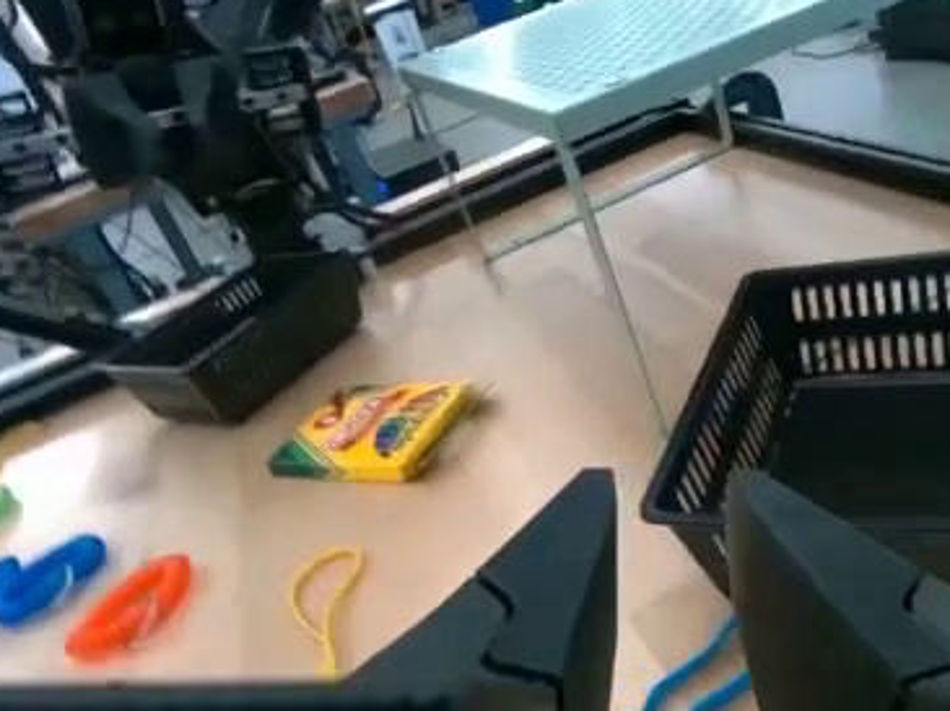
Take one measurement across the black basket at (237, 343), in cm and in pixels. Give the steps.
Real span ≈ 16.3 cm
Edges: (147, 406), (356, 270)
Apparent span = sqrt((356 - 147)^2 + (406 - 270)^2) = 249 px
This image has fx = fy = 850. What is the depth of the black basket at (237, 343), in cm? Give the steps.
Distance from the camera = focal length * real span / apparent span = 850 * 16.3 / 249 = 55.6 cm
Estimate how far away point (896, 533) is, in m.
0.23
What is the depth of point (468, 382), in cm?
46.1
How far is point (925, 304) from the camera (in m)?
0.34
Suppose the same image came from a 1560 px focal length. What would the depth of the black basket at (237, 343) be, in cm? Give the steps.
Distance from the camera = focal length * real span / apparent span = 1560 * 16.3 / 249 = 102.1 cm
